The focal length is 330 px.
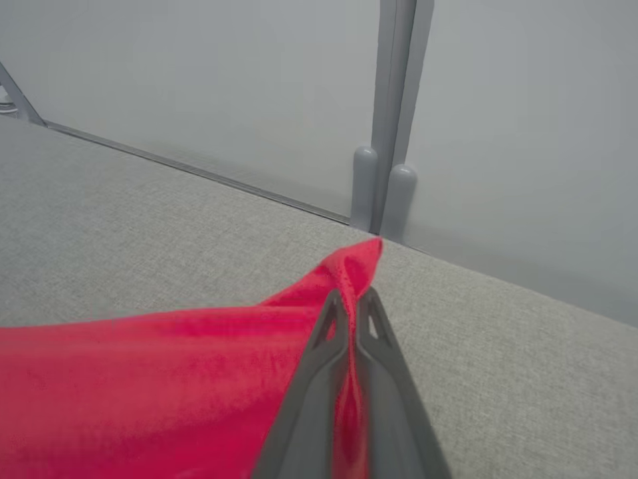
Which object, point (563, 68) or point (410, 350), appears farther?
point (563, 68)

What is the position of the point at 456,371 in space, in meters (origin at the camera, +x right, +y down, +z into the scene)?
(0.069, 0.067, 0.156)

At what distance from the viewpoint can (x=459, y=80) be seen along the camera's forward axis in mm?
354

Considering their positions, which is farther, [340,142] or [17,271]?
[340,142]

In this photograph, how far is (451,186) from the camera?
443mm

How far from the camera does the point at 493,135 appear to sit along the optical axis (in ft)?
1.210

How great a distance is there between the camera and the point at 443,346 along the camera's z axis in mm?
166

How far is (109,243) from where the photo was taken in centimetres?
22.4

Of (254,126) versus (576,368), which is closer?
(576,368)

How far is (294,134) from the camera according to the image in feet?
1.717

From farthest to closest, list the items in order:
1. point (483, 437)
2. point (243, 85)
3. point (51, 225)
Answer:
point (243, 85) → point (51, 225) → point (483, 437)

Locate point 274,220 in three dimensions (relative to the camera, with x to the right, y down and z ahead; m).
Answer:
(-0.032, -0.013, 0.242)

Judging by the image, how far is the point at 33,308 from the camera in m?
0.187

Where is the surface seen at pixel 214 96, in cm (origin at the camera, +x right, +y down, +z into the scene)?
(-15.8, -21.5, 52.7)

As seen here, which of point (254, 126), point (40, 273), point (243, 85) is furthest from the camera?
point (254, 126)

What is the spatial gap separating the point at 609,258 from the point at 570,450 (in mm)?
362

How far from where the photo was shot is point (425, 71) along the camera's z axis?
1.214ft

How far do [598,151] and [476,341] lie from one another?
0.289 metres

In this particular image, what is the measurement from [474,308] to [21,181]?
1.165 ft

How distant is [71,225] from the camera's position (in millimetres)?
238

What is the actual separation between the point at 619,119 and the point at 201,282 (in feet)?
1.283

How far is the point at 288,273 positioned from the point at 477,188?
0.328m

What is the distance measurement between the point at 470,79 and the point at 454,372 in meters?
0.318
